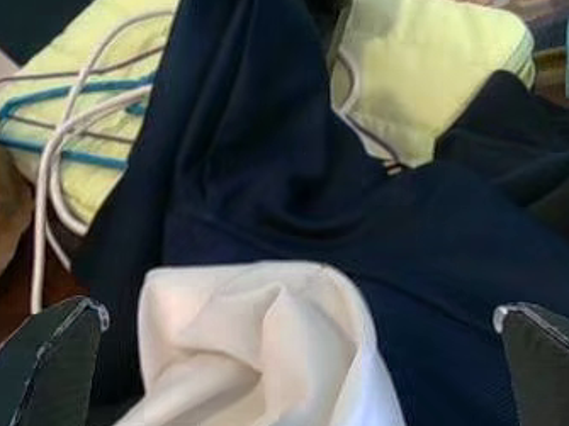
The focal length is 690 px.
Q: Quick one: depth of the surface at column 50, row 231? Round it. Tell me briefly.
A: The depth is 0.48m.
Q: How far from the camera would you say the surface at column 398, row 163 is? Round it. Tell me briefly.
A: Approximately 0.42m.
Q: What's the camera's distance to the surface at column 342, row 221? Round it. Tell me briefly.
A: The camera is 0.30m from the surface at column 342, row 221.
Q: Depth reading at the surface at column 289, row 128? Round it. Tell me briefly.
A: 0.34m or so.
Q: How much distance lies between the surface at column 50, row 231 and the surface at column 240, row 172, point to point? Round it. Tell me briefly.
A: About 0.22m, straight-line.
Q: If I drew a straight line from the surface at column 537, row 187 to the surface at column 398, row 163, how long would it be? Round it. Tell me briefly.
A: About 0.14m, straight-line.
